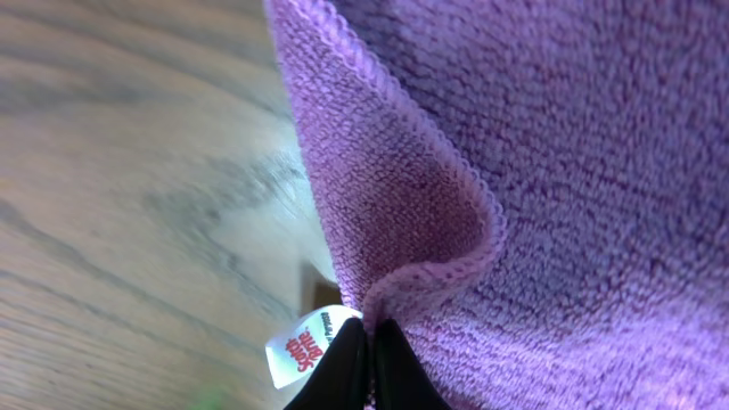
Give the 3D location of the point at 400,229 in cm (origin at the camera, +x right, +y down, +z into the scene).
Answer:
(0.8, 0.6, 9.1)

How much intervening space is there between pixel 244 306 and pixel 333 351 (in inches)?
2.12

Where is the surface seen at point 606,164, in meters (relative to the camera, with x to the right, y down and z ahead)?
(0.051, -0.009, 0.078)

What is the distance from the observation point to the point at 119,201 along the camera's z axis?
0.11m

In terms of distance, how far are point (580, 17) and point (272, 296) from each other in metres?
0.10

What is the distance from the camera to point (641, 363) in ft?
0.31

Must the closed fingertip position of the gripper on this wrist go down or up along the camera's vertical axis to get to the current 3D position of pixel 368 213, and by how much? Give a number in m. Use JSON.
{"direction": "up", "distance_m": 0.032}

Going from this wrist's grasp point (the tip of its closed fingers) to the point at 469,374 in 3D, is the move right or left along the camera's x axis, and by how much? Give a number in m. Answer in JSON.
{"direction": "right", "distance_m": 0.030}

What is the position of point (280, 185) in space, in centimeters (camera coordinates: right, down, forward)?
(-2.3, -0.5, 9.6)

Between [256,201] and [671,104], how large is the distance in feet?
0.31

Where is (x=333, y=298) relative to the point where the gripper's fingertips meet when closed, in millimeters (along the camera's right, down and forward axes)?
(-9, -6, 13)

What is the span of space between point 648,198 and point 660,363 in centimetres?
4.6

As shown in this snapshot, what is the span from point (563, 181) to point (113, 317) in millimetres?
149

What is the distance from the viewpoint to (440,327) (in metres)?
0.10

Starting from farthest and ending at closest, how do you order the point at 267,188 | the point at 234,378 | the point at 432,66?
the point at 234,378
the point at 267,188
the point at 432,66

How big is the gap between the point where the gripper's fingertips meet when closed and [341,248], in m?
0.02

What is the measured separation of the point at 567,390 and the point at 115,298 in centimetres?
14.7

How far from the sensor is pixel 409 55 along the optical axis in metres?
0.07

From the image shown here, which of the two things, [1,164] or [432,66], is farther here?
[1,164]

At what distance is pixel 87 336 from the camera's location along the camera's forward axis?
138mm

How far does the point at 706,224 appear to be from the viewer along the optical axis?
8.0cm

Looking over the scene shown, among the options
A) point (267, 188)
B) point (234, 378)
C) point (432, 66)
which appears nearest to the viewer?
point (432, 66)

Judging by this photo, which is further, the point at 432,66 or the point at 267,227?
the point at 267,227

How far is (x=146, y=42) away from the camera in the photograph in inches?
3.45

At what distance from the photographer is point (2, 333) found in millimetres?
147

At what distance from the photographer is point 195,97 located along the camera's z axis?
91mm
